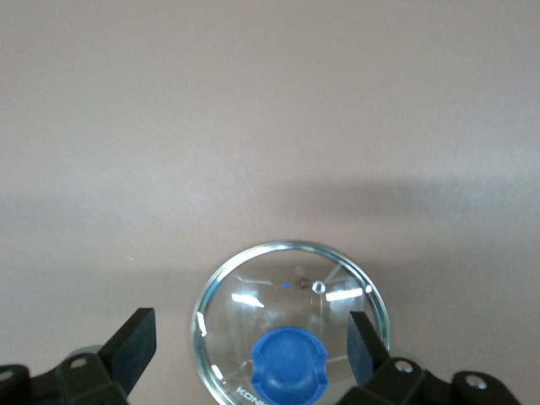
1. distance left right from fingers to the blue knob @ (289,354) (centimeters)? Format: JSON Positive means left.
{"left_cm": -2.2}
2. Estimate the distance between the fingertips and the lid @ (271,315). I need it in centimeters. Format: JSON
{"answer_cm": 12.5}
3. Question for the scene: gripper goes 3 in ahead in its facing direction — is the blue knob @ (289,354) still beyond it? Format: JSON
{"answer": false}
